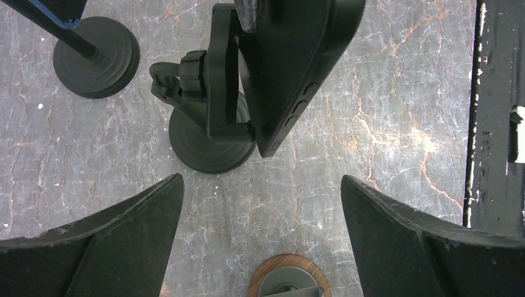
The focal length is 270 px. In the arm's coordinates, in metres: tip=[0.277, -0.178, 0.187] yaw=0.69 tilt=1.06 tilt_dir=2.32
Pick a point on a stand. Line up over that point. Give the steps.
Stand: at (95, 64)
Where the gripper would land: (280, 189)
Offset right in the image: about -0.234 m
Offset up in the image: about 0.162 m
Image right, in the arm's axes = (cos(yaw), sin(yaw)) = (cos(0.69), sin(0.69)) = (0.771, 0.637)
Image up, in the arm's axes = (-sin(yaw), cos(yaw)) = (-0.637, 0.771)
Move = offset right * image right + offset up * image up = -0.234 * (0.771, 0.637) + 0.162 * (-0.637, 0.771) = (-0.284, -0.024) m
Goal = tip + move = (0.277, -0.178) + (-0.284, -0.024) = (-0.007, -0.202) m
Length of the move = sqrt((-0.284)^2 + (-0.024)^2) = 0.285 m
Already lined up (within 0.02 m)? 0.285 >= 0.02, so no
